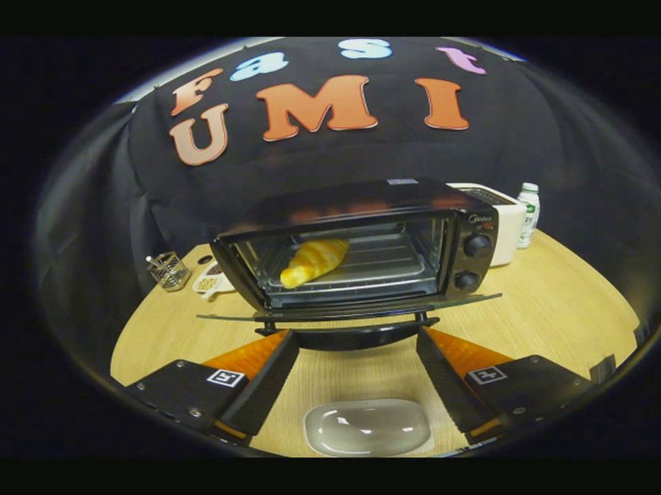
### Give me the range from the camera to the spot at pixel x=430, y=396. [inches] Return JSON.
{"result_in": 7.4}

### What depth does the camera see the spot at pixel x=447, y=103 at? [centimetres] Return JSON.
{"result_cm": 58.9}

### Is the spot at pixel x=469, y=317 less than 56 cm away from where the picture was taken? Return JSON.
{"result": true}

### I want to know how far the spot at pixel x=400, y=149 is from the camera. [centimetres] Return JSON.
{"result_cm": 74.1}

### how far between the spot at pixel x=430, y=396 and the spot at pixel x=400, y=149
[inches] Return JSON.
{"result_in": 33.3}

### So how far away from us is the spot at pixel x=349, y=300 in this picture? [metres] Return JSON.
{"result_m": 0.343}

